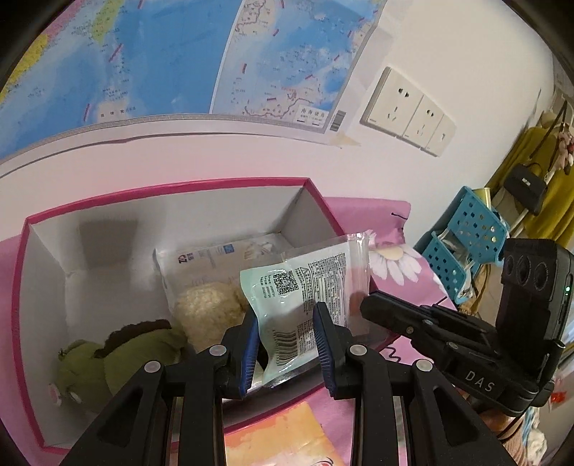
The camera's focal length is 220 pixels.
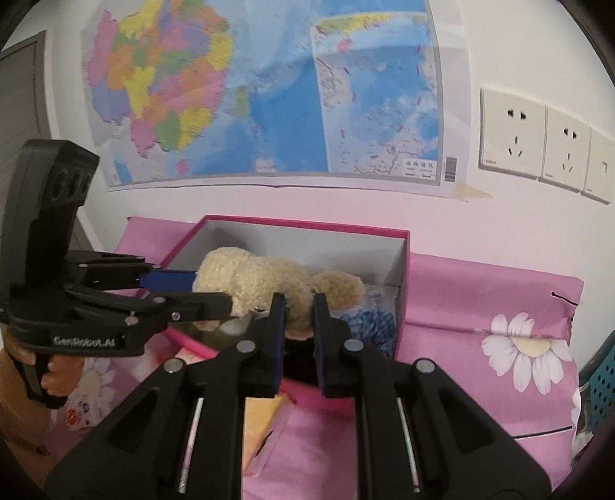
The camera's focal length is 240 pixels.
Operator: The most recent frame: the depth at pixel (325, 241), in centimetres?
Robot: About 28.2 cm
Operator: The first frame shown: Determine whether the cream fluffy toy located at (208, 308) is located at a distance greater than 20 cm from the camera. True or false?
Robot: False
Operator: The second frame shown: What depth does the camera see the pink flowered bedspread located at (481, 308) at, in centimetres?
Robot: About 24.0 cm
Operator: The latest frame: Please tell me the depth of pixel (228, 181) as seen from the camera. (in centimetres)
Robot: About 35.8 cm
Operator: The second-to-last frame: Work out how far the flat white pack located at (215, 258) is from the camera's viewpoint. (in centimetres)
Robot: About 21.9 cm
